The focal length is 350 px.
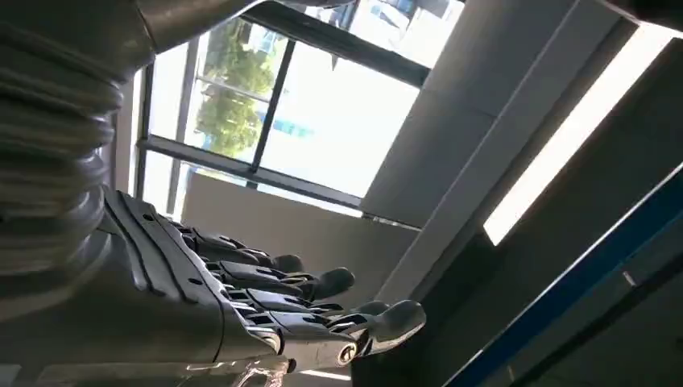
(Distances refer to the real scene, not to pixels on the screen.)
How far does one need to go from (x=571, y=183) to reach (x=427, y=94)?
1.443 m

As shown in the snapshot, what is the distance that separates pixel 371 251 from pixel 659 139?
2.661 meters

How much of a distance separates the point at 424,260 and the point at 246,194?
2.073 metres

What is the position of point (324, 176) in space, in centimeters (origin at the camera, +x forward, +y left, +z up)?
(363.7, 18.6, 19.4)

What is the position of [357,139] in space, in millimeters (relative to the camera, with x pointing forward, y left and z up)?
(3433, -140, 548)

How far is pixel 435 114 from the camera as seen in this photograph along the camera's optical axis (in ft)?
10.408

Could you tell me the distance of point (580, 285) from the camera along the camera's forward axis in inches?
64.20

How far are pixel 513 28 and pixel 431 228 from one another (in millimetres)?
1974

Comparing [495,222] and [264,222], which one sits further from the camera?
[264,222]

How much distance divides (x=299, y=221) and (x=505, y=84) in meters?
2.360

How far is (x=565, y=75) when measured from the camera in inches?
114.54

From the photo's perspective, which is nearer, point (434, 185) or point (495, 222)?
point (495, 222)

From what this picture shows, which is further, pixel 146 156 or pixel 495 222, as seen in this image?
pixel 146 156

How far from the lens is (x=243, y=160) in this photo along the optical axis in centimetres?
349.5

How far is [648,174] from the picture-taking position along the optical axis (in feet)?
7.896

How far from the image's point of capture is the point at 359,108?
3268mm

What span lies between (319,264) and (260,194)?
1.102 meters

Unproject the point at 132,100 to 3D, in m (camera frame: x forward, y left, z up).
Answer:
(2.671, 1.624, 0.736)

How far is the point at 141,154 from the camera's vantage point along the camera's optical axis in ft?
10.584

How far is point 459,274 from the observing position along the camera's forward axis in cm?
382.5

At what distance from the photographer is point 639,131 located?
2.497 m
